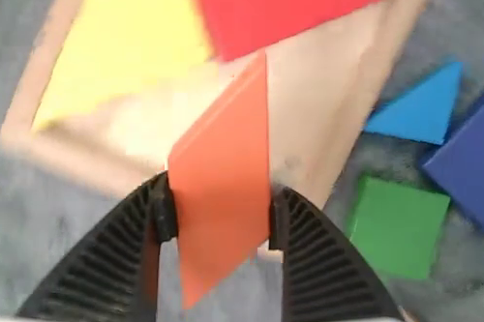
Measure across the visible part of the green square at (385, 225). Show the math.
Physical size ≈ 3.4 cm
Endpoints: (352, 215), (436, 241)
Apparent size = √((436 − 352)² + (241 − 215)²) = 88 px
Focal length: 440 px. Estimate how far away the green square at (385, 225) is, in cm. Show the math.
Distance = focal length × physical size ÷ apparent size = 440 × 3.4 ÷ 88 = 17.0 cm
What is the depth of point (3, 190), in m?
0.169
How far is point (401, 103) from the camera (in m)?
0.165
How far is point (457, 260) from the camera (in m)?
0.180
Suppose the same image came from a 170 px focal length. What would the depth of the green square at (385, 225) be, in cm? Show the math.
Distance = focal length × physical size ÷ apparent size = 170 × 3.4 ÷ 88 = 6.6 cm
